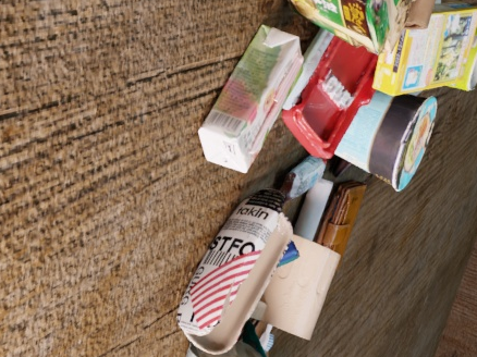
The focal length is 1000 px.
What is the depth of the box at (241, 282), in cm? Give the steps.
Edge pixels: (279, 191), (193, 345)
Real size ≈ 17.1 cm
Size in the image = √((279 - 193)² + (345 - 191)²) = 176 px
Distance from the camera = focal length · real size / size in the image = 1000 · 17.1 / 176 = 97.2 cm
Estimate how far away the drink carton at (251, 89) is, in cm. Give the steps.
Edge pixels: (289, 33), (214, 164)
Real size ≈ 13.1 cm
Size in the image = √((289 - 214)² + (164 - 33)²) = 151 px
Distance from the camera = focal length · real size / size in the image = 1000 · 13.1 / 151 = 86.8 cm
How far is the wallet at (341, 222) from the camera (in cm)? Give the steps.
Edge pixels: (354, 180), (330, 250)
Real size ≈ 9.9 cm
Size in the image = √((354 - 330)² + (250 - 180)²) = 74 px
Distance from the camera = focal length · real size / size in the image = 1000 · 9.9 / 74 = 133.8 cm
